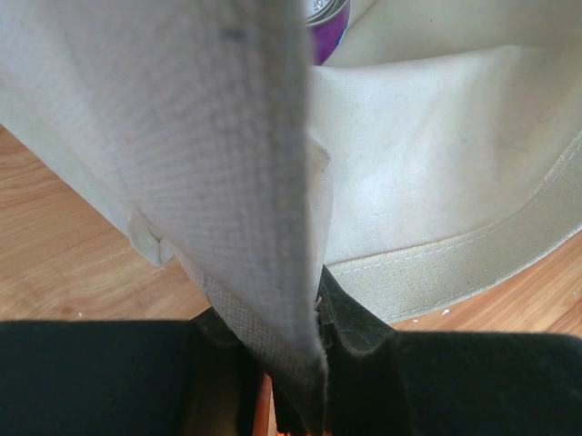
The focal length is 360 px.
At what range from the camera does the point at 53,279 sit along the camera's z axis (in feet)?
0.647

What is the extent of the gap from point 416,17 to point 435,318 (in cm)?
20.2

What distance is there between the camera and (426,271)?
0.616 feet

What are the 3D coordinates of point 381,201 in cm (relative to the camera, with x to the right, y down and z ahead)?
(4.6, -1.1, 19.1)

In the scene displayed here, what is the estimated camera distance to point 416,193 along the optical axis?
0.644 feet

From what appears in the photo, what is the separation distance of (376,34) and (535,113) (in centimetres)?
10.6

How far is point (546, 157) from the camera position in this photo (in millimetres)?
210

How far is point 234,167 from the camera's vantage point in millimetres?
59

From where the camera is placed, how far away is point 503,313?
27.7 cm

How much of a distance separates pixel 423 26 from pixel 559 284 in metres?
0.236

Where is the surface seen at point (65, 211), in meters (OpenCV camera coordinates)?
(-0.130, -0.006, 0.197)

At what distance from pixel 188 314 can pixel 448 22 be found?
23.3 centimetres

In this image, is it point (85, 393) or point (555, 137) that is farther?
point (555, 137)

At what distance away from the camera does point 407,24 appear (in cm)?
20.8

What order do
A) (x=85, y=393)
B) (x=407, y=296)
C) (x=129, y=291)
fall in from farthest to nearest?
(x=129, y=291)
(x=407, y=296)
(x=85, y=393)

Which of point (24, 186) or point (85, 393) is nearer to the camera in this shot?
point (85, 393)

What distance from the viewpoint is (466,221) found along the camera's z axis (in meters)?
0.199

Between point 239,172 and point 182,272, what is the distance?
17.2 centimetres

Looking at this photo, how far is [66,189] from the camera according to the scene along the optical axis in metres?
0.197

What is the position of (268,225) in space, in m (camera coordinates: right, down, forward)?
(-0.005, 0.001, 0.061)

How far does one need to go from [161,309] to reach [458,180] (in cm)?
19.1

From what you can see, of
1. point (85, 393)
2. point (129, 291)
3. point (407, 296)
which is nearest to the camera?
point (85, 393)
